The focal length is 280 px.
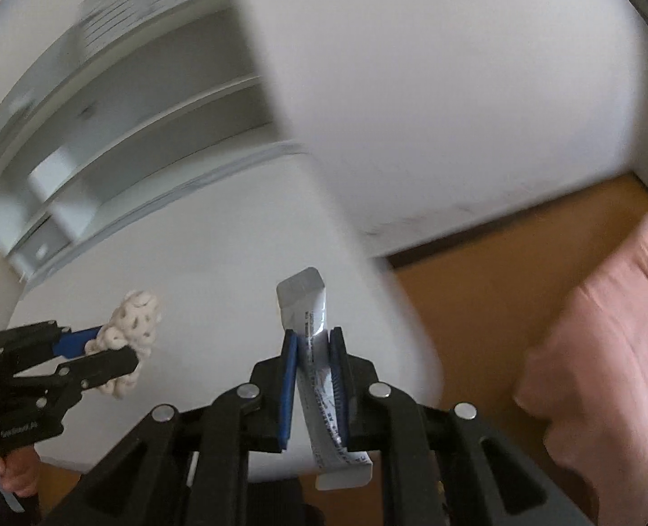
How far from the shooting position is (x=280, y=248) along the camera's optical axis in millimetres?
250

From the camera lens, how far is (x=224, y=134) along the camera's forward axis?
0.52 meters

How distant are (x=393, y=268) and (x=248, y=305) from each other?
889 mm

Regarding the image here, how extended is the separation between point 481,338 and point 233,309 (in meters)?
0.83

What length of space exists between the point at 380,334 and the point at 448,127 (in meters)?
0.78

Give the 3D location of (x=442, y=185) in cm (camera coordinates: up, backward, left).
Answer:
(26.4, -84.9, -40.1)

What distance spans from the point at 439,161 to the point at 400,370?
80.3 centimetres

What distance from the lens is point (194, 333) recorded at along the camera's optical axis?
0.20 metres

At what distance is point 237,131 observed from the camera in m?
0.53

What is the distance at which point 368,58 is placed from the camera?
0.53 metres

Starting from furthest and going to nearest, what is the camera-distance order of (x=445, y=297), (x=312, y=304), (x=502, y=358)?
1. (x=445, y=297)
2. (x=502, y=358)
3. (x=312, y=304)

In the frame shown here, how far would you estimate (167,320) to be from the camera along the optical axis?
217 mm

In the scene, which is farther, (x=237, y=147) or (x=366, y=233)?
(x=366, y=233)

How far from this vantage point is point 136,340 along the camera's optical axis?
0.14m

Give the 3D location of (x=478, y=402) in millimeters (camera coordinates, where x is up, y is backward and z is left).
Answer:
(-398, -635, -453)

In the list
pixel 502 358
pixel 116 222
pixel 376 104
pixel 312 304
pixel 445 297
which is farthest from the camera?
pixel 445 297

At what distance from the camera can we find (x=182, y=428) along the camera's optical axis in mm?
62

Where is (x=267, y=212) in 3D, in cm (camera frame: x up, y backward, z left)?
(5.5, -29.4, 6.1)

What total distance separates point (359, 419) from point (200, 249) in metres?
0.26

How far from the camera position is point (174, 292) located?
240 millimetres

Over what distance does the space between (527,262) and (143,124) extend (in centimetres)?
130.6

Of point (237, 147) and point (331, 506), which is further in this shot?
point (331, 506)

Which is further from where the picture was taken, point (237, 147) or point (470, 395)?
point (470, 395)
